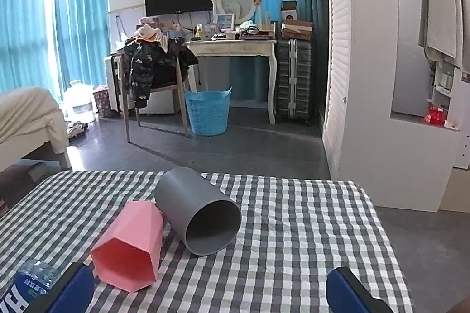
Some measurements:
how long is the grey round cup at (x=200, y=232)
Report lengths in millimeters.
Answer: 115
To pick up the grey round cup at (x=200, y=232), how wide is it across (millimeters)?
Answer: 65
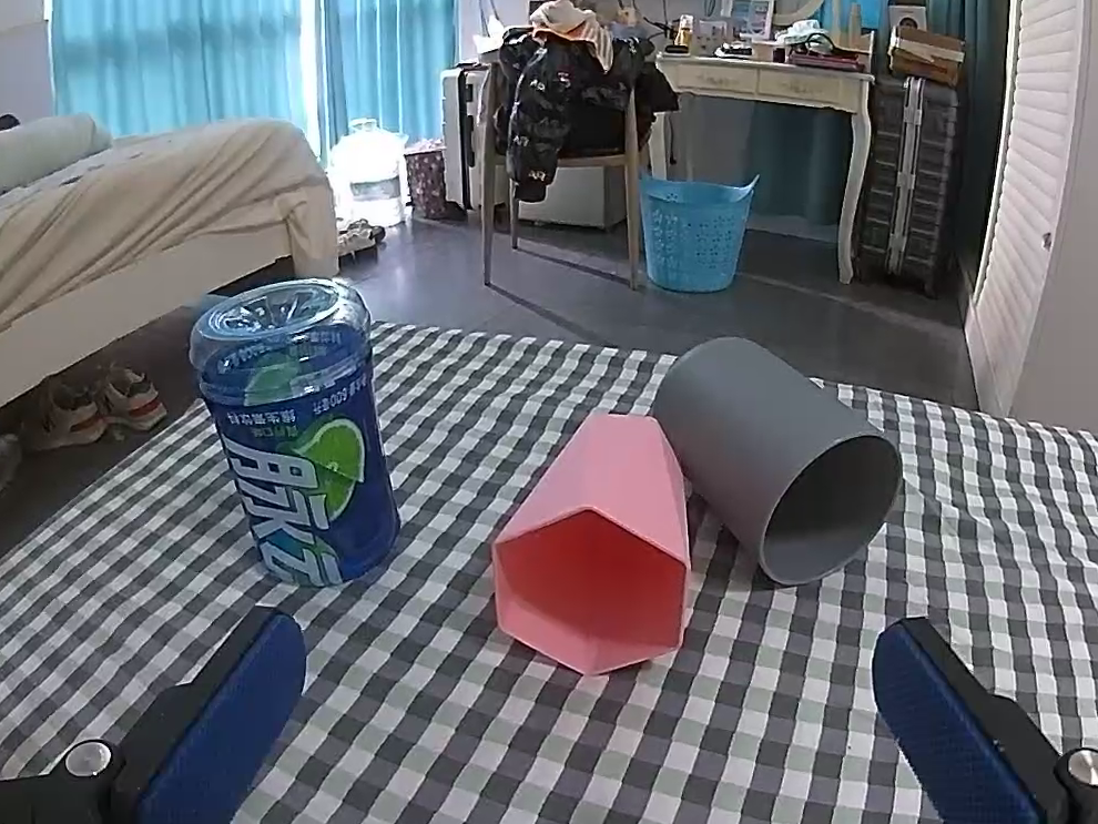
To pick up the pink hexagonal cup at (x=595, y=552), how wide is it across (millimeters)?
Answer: 62
